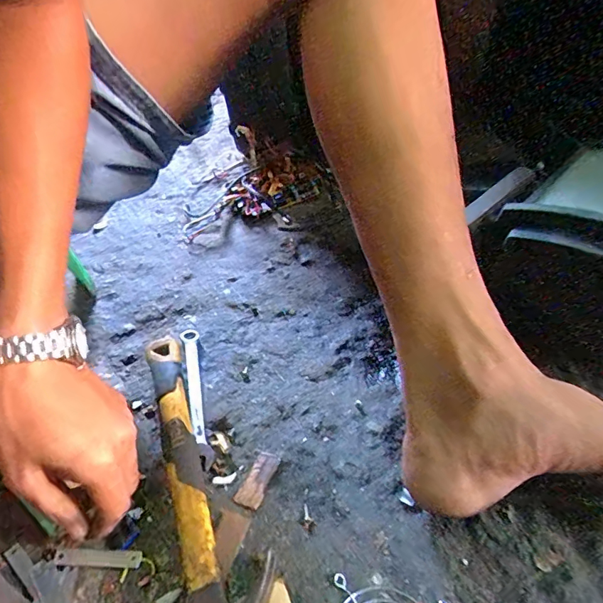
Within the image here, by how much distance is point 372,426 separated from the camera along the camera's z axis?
39.9 cm

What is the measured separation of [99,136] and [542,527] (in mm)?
461

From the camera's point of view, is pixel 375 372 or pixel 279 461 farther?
pixel 375 372

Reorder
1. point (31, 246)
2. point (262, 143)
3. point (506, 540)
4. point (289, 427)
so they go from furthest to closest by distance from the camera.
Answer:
point (262, 143) > point (289, 427) > point (506, 540) > point (31, 246)

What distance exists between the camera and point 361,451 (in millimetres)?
383

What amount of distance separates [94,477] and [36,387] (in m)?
0.068

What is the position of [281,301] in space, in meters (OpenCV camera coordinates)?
(-0.024, 0.000, 0.543)

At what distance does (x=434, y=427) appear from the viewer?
31.4 cm

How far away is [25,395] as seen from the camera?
0.914 feet

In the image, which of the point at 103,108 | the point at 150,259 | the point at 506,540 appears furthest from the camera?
the point at 150,259

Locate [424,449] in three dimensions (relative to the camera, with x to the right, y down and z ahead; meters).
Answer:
(0.087, 0.105, 0.315)

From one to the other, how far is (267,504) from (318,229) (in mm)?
387

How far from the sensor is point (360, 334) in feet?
1.612

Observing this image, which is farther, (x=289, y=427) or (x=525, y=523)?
(x=289, y=427)

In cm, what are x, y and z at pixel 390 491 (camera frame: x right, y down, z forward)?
(7.1, 15.3, 35.6)

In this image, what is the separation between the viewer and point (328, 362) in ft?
1.529

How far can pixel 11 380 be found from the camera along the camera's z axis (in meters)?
0.278

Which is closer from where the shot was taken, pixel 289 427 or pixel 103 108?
pixel 103 108

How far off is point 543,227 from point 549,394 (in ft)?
0.455

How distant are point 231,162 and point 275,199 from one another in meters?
0.179

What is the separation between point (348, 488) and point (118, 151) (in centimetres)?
34.7

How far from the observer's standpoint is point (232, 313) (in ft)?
1.729

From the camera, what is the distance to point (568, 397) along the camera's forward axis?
0.972ft
